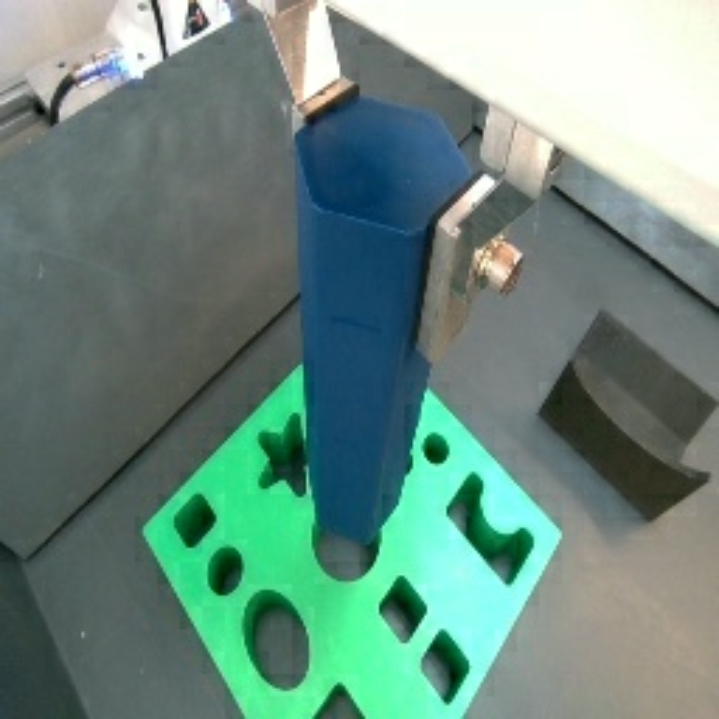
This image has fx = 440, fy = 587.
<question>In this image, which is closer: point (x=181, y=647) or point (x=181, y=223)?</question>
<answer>point (x=181, y=647)</answer>
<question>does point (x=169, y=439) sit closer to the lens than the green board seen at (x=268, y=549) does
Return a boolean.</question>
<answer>False</answer>
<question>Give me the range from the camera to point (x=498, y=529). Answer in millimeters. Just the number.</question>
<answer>339</answer>
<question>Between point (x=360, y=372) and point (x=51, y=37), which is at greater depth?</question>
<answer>point (x=51, y=37)</answer>
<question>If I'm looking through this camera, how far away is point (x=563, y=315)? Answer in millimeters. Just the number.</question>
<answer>491</answer>
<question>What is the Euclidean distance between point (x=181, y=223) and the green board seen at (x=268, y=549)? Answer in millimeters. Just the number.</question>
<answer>240</answer>
